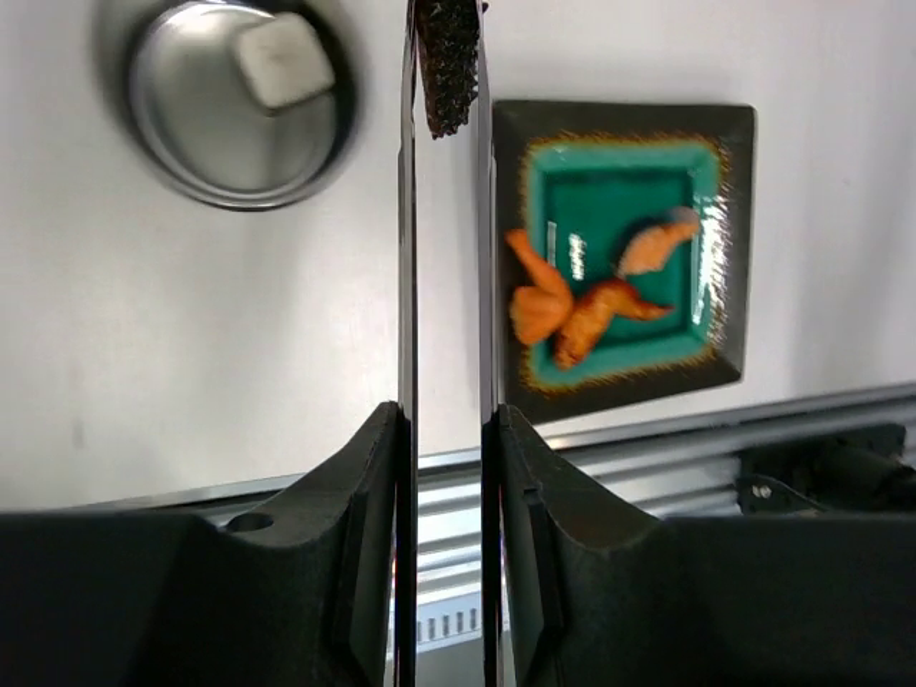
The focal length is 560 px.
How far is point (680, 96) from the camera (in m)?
0.397
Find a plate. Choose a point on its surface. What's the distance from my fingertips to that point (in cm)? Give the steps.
Where the fingertips would meet: pixel (452, 421), depth ≈ 14.9 cm
Plate: pixel (590, 172), depth ≈ 37.0 cm
Ahead = object depth - fingertip depth = 37.0 - 14.9 = 22.1 cm
Right of the fingertips ≈ 8.9 cm
Down from the fingertips ≈ -13.6 cm
Total distance = sqrt(ahead^2 + right^2 + down^2) = sqrt(22.1^2 + 8.9^2 + (-13.6)^2) = 27.4 cm
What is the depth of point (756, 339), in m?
0.462
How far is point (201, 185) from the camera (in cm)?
30.5
